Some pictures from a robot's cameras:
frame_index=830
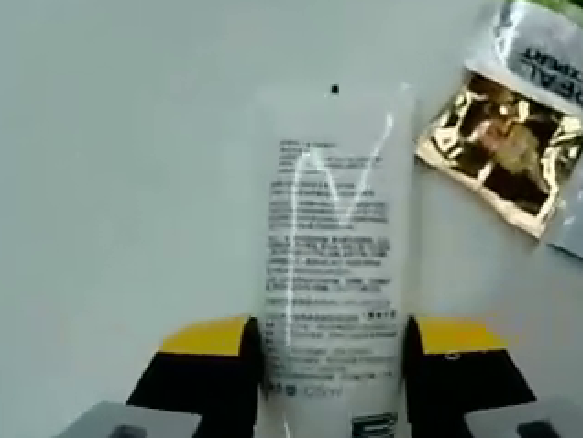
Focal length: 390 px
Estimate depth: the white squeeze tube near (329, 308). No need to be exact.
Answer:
Around 109 millimetres.
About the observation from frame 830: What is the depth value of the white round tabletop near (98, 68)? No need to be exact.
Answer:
Around 185 millimetres.
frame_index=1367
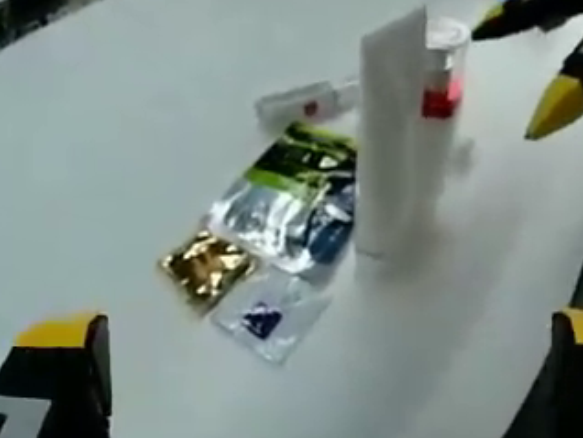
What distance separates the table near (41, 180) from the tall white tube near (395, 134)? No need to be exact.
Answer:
Around 398 millimetres.
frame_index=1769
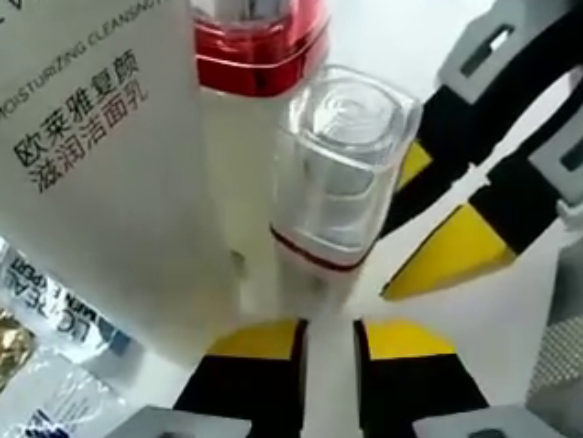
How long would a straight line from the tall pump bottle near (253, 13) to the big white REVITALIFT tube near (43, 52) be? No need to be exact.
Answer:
Around 50 millimetres.
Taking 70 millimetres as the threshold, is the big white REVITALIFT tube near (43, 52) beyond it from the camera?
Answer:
No.
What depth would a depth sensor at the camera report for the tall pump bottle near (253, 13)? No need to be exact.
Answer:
Around 75 millimetres.
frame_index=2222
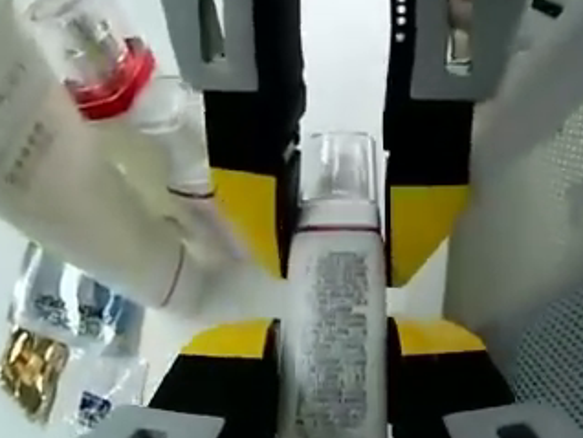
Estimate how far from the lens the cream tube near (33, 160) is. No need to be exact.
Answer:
Around 102 millimetres.
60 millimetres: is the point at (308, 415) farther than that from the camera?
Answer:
Yes.
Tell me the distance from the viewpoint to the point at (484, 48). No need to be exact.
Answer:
Around 71 millimetres.
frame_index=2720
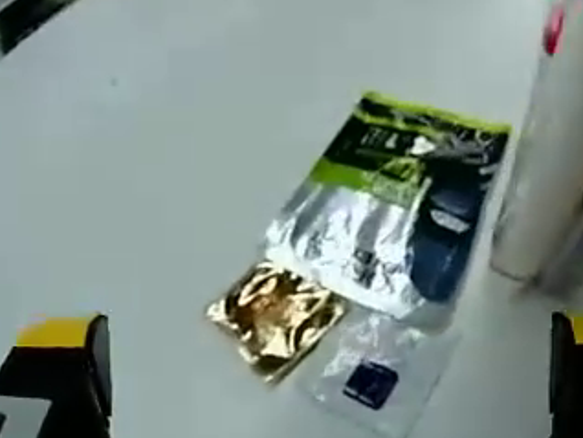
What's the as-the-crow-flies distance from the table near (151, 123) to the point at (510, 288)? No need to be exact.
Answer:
Around 328 millimetres.
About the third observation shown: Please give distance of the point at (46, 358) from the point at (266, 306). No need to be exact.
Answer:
Around 114 millimetres.
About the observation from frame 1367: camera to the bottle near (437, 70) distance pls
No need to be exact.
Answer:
Around 191 millimetres.
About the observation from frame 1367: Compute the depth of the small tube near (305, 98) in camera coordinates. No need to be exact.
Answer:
Around 389 millimetres.
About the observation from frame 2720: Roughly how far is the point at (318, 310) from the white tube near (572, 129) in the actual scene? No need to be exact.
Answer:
Around 159 millimetres.
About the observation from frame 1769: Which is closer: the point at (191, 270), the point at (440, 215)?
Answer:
The point at (191, 270).
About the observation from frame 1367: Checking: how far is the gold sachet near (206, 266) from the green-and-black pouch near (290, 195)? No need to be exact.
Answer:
Around 96 millimetres.
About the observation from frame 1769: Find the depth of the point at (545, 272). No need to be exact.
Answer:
Around 189 millimetres.
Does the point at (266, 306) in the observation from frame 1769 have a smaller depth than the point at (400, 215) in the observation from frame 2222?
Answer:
No.
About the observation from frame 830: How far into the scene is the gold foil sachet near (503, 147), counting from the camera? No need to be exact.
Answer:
Around 141 millimetres.
